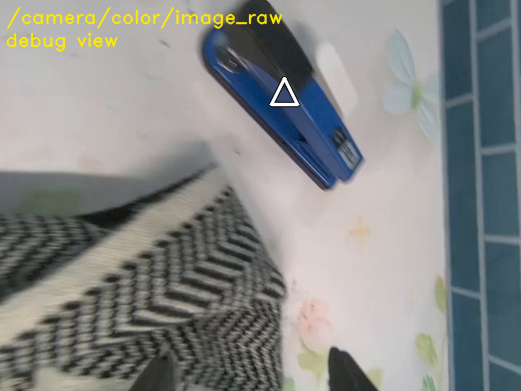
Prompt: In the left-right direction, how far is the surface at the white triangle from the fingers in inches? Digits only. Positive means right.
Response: 1.1

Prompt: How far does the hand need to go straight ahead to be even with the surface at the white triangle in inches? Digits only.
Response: 6.0

